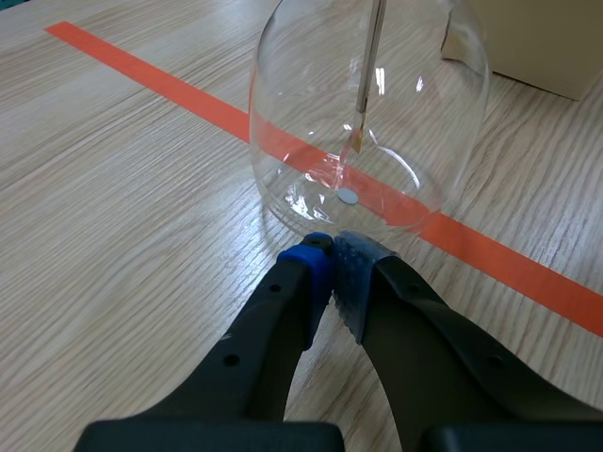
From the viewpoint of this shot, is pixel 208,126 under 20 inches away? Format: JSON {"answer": true}
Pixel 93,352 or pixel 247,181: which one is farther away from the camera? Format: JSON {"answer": "pixel 247,181"}
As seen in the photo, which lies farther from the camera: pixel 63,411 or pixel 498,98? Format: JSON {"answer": "pixel 498,98"}
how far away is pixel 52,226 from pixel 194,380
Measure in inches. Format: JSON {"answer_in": 5.7}
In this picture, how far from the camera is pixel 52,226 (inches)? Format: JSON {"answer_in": 7.0}
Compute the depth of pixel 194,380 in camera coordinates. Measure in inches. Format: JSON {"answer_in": 3.1}
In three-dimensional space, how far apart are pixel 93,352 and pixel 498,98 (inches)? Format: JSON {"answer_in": 10.6}
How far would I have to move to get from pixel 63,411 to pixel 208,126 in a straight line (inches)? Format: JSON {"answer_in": 6.3}
